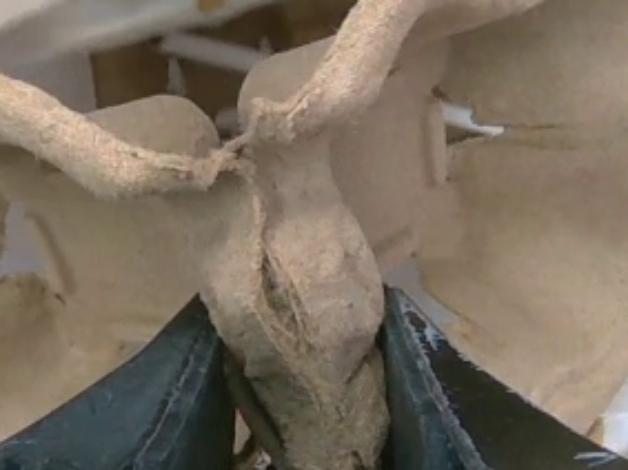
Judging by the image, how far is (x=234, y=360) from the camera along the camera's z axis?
120 millimetres

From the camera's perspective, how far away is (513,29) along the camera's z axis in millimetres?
160

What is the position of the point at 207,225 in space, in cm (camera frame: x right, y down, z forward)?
(-1.4, -0.1, 11.8)

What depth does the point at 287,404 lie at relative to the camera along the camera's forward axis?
121 millimetres

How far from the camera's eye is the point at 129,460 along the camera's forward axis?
7.6 cm

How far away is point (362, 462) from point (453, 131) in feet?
0.246

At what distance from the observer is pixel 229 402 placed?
0.120 metres

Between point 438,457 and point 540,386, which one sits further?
point 540,386

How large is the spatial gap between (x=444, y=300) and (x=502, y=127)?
37 millimetres

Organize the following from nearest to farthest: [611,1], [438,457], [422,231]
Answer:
[438,457]
[611,1]
[422,231]

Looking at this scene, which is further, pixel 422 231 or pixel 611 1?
pixel 422 231

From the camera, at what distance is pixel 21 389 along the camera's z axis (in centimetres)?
16.7

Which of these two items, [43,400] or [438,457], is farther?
[43,400]

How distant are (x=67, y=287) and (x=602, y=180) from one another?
0.338ft

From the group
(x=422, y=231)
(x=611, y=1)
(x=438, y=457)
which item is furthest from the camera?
(x=422, y=231)

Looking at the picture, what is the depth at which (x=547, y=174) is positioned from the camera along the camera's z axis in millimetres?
169

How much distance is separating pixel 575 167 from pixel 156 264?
8.1cm

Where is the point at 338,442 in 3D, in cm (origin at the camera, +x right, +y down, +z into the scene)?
(0.3, 2.8, 12.1)

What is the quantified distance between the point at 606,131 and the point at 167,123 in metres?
0.084

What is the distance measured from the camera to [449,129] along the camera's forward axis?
0.172m

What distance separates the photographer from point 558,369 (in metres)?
0.165

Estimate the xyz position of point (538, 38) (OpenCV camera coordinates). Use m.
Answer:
(0.041, -0.036, 0.160)

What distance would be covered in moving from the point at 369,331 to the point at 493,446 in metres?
0.044
